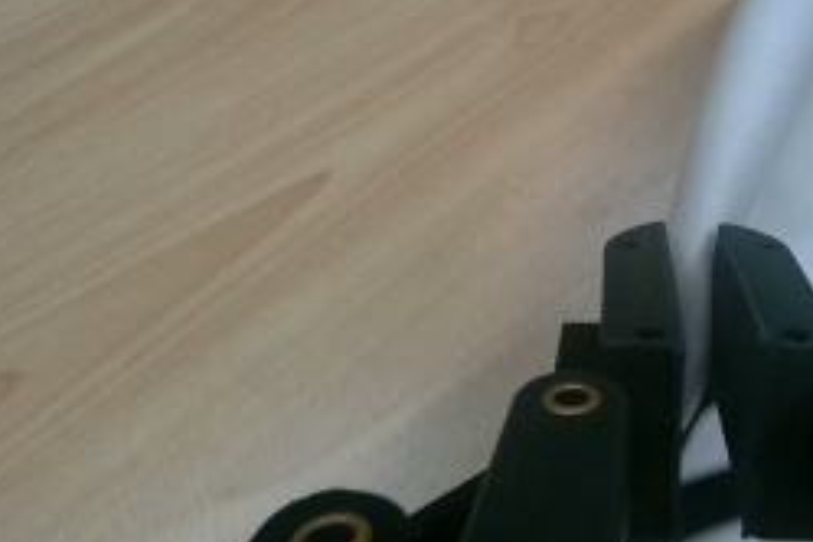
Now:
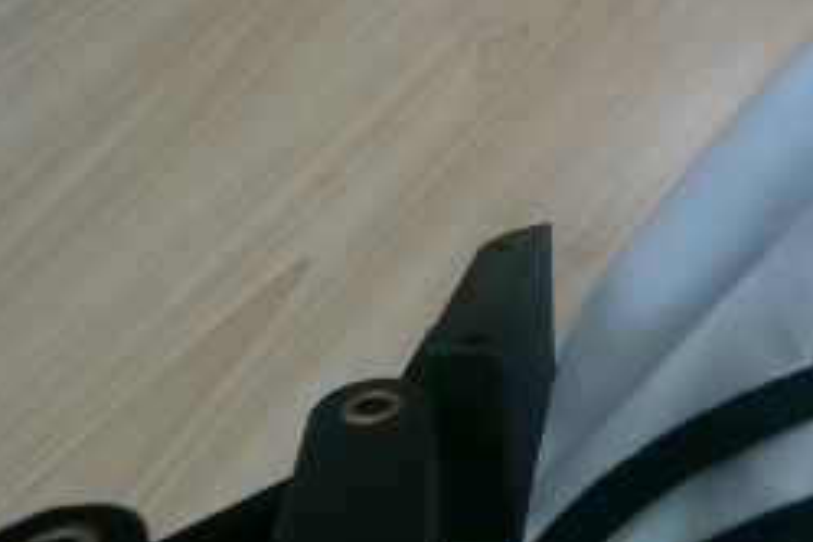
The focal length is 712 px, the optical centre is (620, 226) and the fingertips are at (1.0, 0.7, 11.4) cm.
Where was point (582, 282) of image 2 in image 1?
[590, 237]
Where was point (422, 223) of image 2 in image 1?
[446, 161]
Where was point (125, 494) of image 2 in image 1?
[118, 350]
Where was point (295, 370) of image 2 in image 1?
[306, 267]
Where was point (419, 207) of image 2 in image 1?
[445, 146]
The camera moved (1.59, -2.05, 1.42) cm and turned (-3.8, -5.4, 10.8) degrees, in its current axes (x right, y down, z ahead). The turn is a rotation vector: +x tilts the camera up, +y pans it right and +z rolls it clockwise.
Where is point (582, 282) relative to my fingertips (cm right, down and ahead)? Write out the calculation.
In image 1: (590, 237)
Lens distortion: small
With the camera's turn undone = (590, 237) rotated by (3.8, 5.4, -10.8) degrees = (655, 189)
Disparity in y = 189 - 282 = -93 px
Pixels from centre = 189 - 226 = -37 px
Depth = (focal length * move down - pixels from centre * move ahead) / disparity = (712 * (-2.05) - (-37) * 1.42) / (-93) = (-1459.6 - (-52.54)) / (-93) = -1407.06 / (-93) = 15.1 cm
Right of the camera = (x - centre x) * depth / focal length = (582 - 620) * 15.1 / 712 = -0.8 cm
Down from the camera = (y - centre y) * depth / focal length = (282 - 226) * 15.1 / 712 = 1.2 cm
Offset = (right, down, depth) - fingertips = (-0.8, 1.2, 15.1) - (1.0, 0.7, 11.4) = (-1.8, 0.5, 3.7) cm
Between the fingers? no
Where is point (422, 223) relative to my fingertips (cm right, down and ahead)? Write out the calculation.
In image 1: (446, 161)
Lens distortion: small
With the camera's turn undone = (446, 161) rotated by (3.8, 5.4, -10.8) degrees = (501, 142)
Disparity in y = 142 - 223 = -81 px
Pixels from centre = 142 - 226 = -84 px
Depth = (focal length * move down - pixels from centre * move ahead) / disparity = (712 * (-2.05) - (-84) * 1.42) / (-81) = (-1459.6 - (-119.28)) / (-81) = -1340.32 / (-81) = 16.5 cm
Right of the camera = (x - centre x) * depth / focal length = (422 - 620) * 16.5 / 712 = -4.6 cm
Down from the camera = (y - centre y) * depth / focal length = (223 - 226) * 16.5 / 712 = -0.1 cm
Offset = (right, down, depth) - fingertips = (-4.6, -0.1, 16.5) - (1.0, 0.7, 11.4) = (-5.6, -0.8, 5.1) cm
Between the fingers? no
